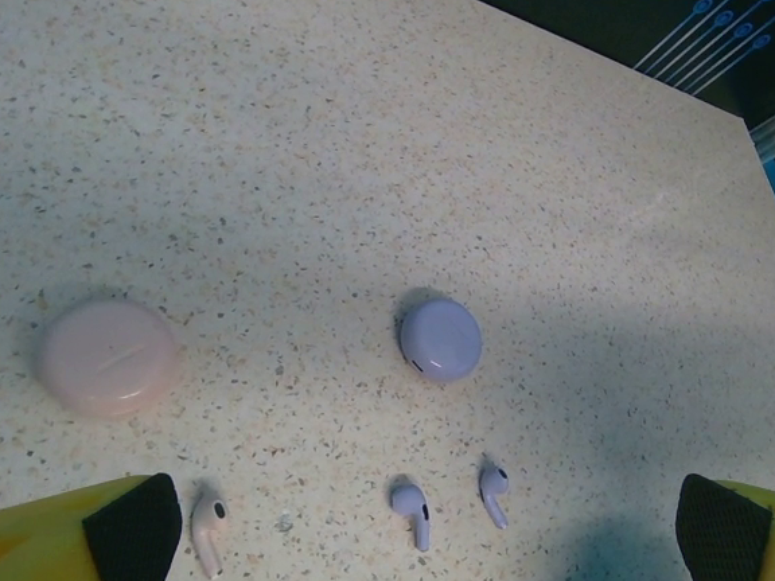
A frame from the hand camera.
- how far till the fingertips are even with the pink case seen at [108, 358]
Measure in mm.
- Around 105 millimetres.
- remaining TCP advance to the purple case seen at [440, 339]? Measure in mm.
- Around 185 millimetres.
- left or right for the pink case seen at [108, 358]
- Left.
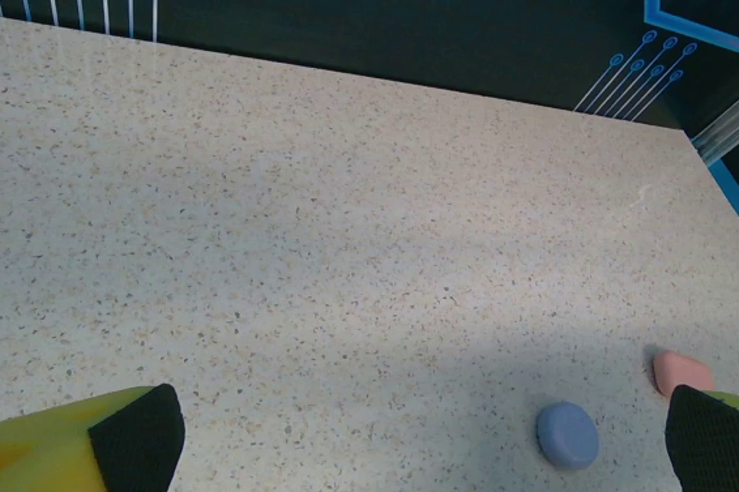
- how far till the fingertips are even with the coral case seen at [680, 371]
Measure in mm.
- Around 287 millimetres.
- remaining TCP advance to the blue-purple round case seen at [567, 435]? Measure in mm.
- Around 201 millimetres.
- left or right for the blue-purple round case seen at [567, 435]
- Right.
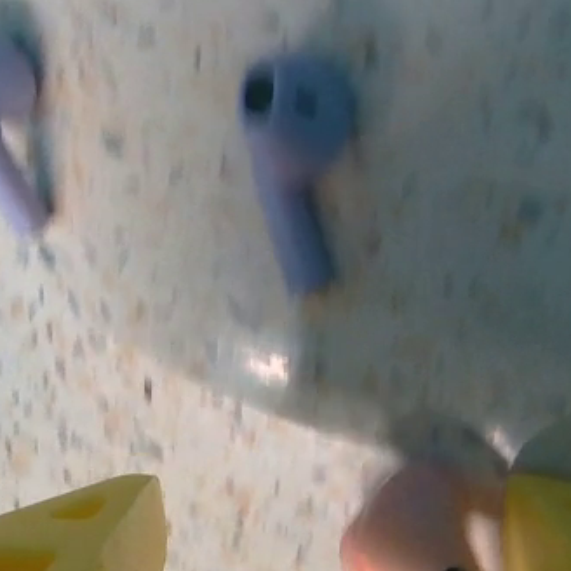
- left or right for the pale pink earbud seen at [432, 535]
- Right.
